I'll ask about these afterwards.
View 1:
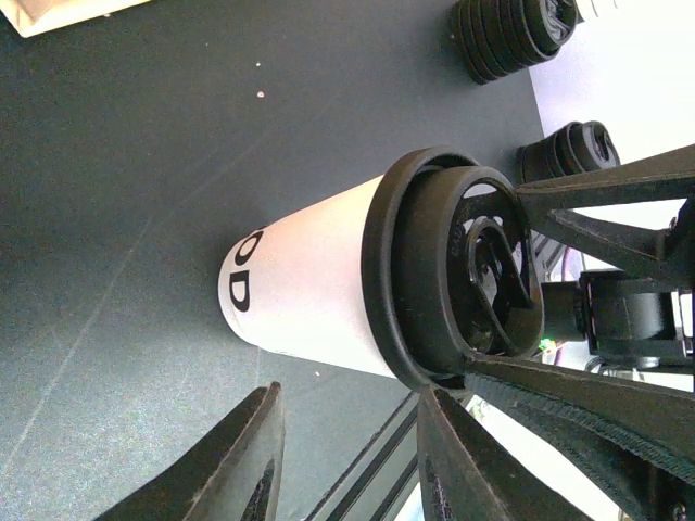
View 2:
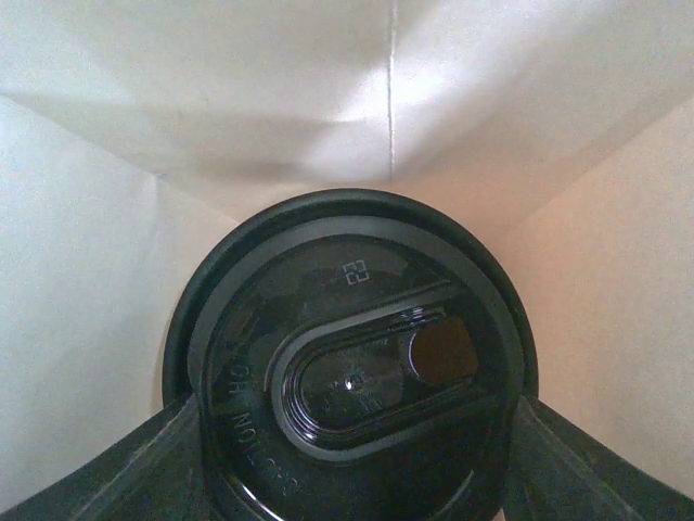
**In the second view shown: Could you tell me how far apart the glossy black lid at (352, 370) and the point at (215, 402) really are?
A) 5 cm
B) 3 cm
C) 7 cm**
B

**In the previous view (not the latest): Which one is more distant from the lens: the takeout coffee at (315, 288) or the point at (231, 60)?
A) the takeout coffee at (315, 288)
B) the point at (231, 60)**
B

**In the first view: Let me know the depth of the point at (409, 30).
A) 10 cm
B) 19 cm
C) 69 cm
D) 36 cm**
D

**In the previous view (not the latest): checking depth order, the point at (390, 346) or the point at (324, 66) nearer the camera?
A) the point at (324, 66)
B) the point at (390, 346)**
B

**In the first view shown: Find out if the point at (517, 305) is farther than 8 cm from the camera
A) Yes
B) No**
A

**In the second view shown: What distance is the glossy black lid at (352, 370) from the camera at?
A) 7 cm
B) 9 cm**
B

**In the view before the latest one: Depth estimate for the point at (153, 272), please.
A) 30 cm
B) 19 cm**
B

